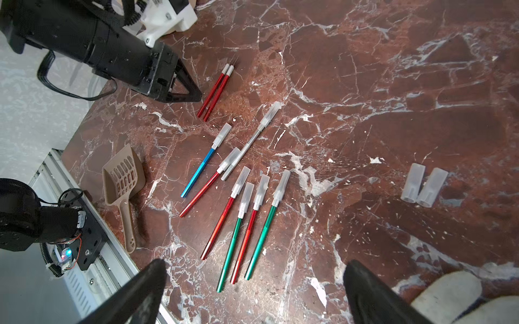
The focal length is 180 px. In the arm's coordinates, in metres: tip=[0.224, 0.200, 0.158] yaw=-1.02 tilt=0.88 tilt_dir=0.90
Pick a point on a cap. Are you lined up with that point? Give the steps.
Cap: at (280, 190)
Spot straight below the gripper: (300, 247)
Offset right in the image ≈ -0.020 m
Offset up in the image ≈ 0.066 m
Image right, in the arm's axes = (cos(yaw), sin(yaw)) = (cos(-1.02), sin(-1.02)) = (0.523, -0.852)
Image up, in the arm's axes = (-sin(yaw), cos(yaw)) = (0.852, 0.523)
Move = offset right × image right + offset up × image up = -0.020 × (0.523, -0.852) + 0.066 × (0.852, 0.523) = (0.046, 0.052) m
Target = tip + move = (0.224, 0.200) + (0.046, 0.052) = (0.270, 0.252) m
Distance to move = √(0.046² + 0.052²) = 0.069 m
Lined up (within 0.02 m)? 0.069 ≥ 0.02, so no
